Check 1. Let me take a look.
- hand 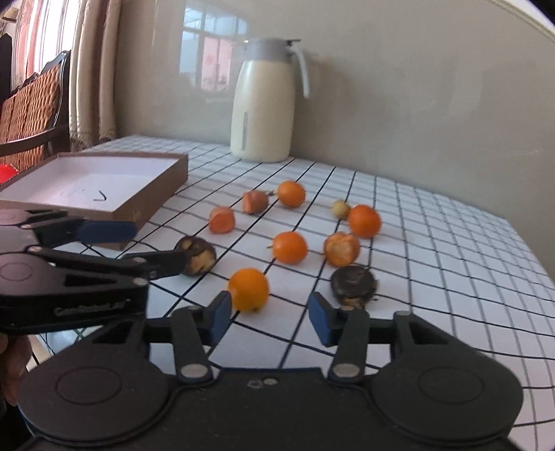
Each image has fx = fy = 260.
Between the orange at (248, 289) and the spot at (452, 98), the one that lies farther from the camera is the spot at (452, 98).
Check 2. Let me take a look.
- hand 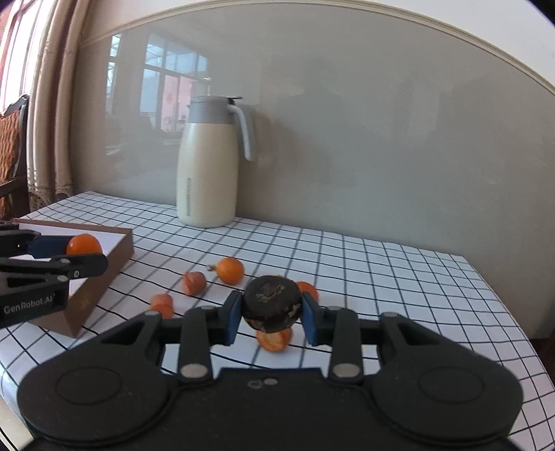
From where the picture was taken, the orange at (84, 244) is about 6.7 inches away.
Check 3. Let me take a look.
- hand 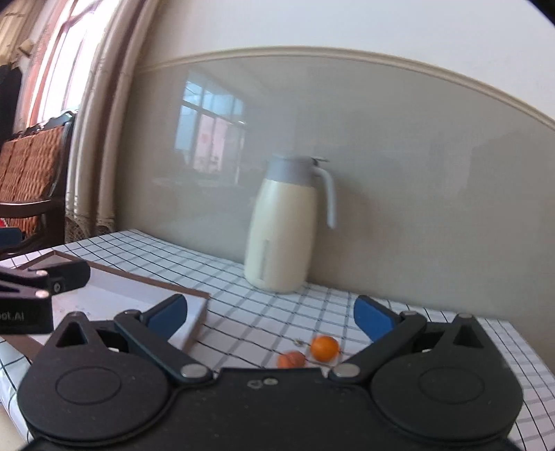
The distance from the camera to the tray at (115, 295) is 14.5 inches.
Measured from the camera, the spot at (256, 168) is 24.0 inches away.
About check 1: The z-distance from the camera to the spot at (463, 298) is 8.7 inches.
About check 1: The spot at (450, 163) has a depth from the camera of 18.5 inches.
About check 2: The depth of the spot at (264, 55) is 19.1 inches.
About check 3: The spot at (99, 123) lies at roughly 24.8 inches from the camera.
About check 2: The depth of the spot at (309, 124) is 20.6 inches.
